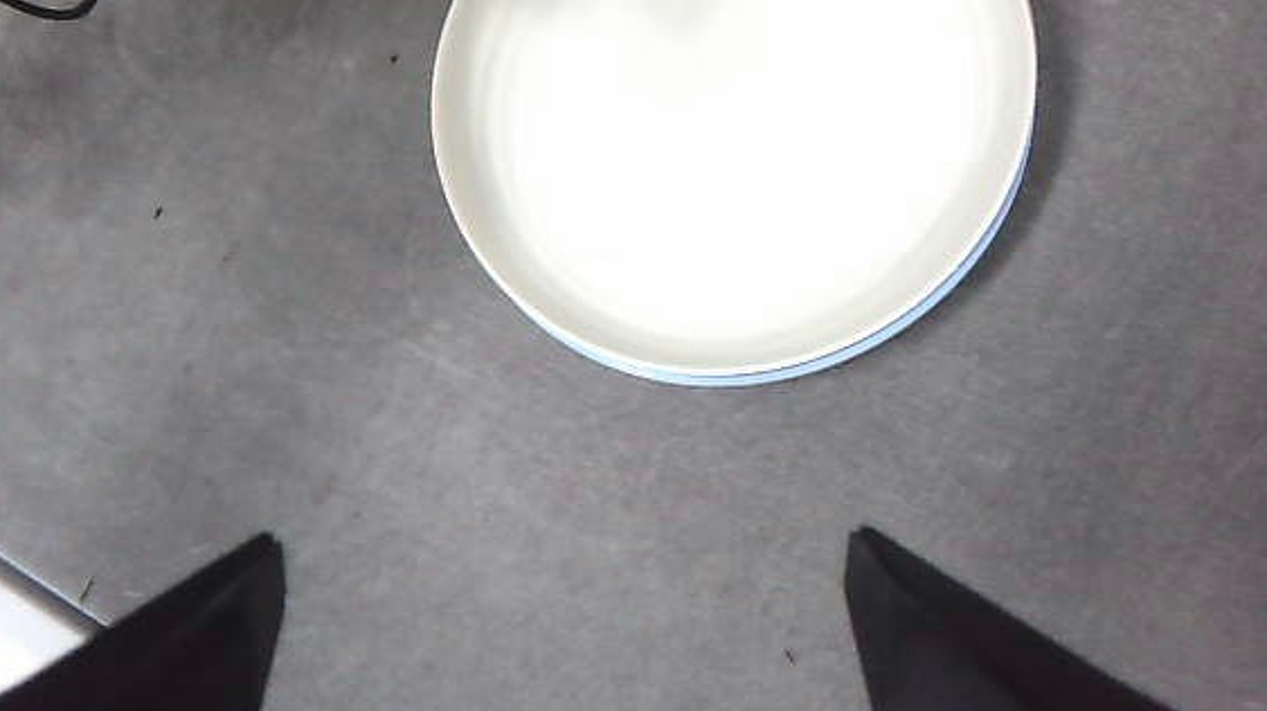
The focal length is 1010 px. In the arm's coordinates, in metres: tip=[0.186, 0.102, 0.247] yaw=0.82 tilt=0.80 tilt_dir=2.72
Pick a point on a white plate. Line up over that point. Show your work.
White plate: at (734, 120)
Spot straight below the gripper: (780, 663)
Error right in the picture ≈ -0.003 m
Error up in the picture ≈ 0.192 m
Picture right, in the arm's axes = (cos(yaw), sin(yaw)) = (cos(0.82), sin(0.82)) = (0.682, 0.731)
Picture up, in the arm's axes = (-sin(yaw), cos(yaw)) = (-0.731, 0.682)
Move = error right × picture right + error up × picture up = -0.003 × (0.682, 0.731) + 0.192 × (-0.731, 0.682) = (-0.142, 0.129) m
Goal = tip + move = (0.186, 0.102) + (-0.142, 0.129) = (0.044, 0.231) m
Length of the move = √((-0.142)² + 0.129²) = 0.192 m
Lined up already (within 0.02 m)? 0.192 ≥ 0.02, so no
